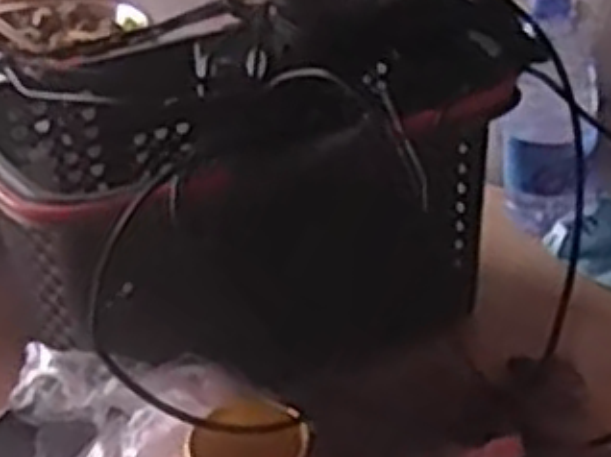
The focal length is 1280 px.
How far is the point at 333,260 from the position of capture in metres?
0.809

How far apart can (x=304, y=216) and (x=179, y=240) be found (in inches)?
3.22

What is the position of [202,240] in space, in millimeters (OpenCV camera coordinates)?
(-66, 8, 816)

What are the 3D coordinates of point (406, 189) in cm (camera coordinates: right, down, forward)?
(6.2, -2.5, 79.6)

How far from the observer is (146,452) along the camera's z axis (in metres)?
0.721

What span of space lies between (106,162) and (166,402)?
28.4 centimetres

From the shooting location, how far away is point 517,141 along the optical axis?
103.6 cm

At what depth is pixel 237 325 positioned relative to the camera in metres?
0.816

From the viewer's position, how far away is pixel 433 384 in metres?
0.796

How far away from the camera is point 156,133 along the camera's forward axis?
3.233ft

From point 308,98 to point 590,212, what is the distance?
26.4cm

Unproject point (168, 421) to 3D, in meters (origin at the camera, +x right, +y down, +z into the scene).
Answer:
(-0.079, 0.111, 0.736)

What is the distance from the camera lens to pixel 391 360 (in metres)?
0.804

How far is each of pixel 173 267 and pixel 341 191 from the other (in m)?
0.118

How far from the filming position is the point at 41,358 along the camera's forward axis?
0.792m

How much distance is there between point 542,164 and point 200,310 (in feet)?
1.116

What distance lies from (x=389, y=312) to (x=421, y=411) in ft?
0.212

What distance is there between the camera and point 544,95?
1069 millimetres
